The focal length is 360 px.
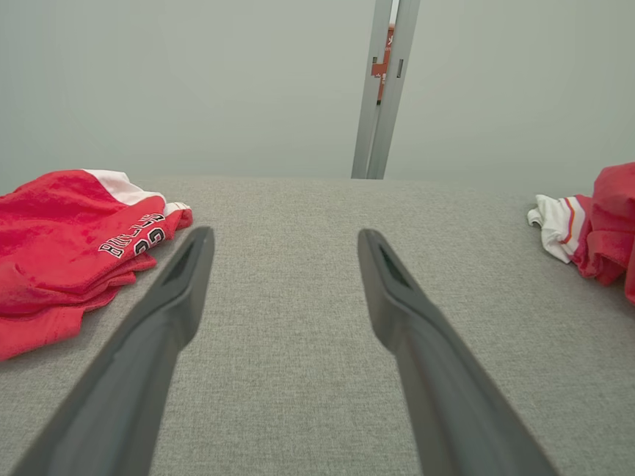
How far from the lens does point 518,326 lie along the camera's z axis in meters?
0.287

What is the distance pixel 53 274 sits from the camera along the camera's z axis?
0.763ft

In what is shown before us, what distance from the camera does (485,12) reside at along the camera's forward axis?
682 mm

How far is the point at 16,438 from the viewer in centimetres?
17.7

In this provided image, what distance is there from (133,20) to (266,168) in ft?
1.268

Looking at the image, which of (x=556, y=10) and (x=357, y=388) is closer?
(x=357, y=388)

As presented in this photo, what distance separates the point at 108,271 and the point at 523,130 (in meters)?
0.871

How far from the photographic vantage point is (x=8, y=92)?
630 millimetres

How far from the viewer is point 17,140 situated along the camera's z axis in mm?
682

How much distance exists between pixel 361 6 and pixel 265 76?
0.711 feet

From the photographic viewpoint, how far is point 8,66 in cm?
60.5

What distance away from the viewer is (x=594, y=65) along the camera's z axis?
2.505ft

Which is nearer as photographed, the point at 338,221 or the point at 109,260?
the point at 109,260

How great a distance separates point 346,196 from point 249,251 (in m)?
0.170

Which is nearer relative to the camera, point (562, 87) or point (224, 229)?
point (224, 229)

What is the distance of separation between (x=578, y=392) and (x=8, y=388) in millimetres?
360

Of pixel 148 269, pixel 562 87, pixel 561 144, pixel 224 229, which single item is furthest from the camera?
pixel 561 144

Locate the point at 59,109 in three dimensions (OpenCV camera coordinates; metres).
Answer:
(-0.536, -0.268, 0.664)

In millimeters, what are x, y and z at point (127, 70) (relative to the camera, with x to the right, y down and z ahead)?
(-373, -331, 646)

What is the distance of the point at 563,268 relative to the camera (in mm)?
355

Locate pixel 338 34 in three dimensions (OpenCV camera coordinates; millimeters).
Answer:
(41, -388, 668)

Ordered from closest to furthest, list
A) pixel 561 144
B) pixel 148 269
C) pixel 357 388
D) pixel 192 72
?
pixel 357 388, pixel 148 269, pixel 192 72, pixel 561 144

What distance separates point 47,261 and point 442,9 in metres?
0.754
